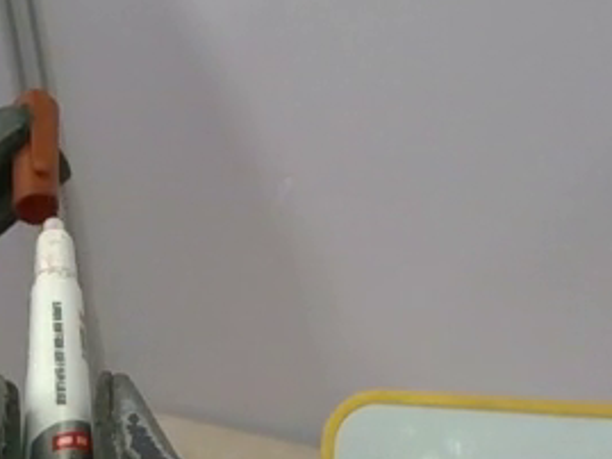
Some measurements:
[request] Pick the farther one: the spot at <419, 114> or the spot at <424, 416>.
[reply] The spot at <419, 114>
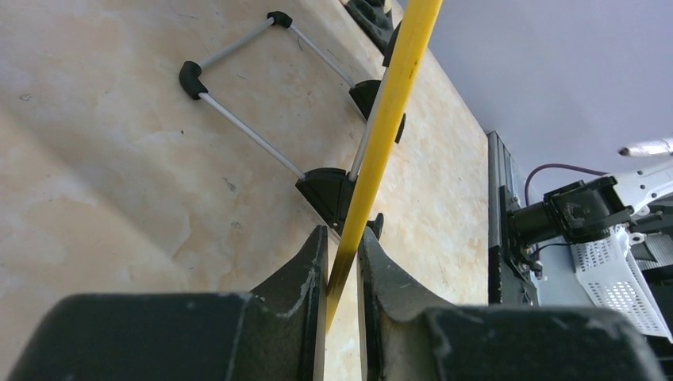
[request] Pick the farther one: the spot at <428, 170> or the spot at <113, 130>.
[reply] The spot at <428, 170>
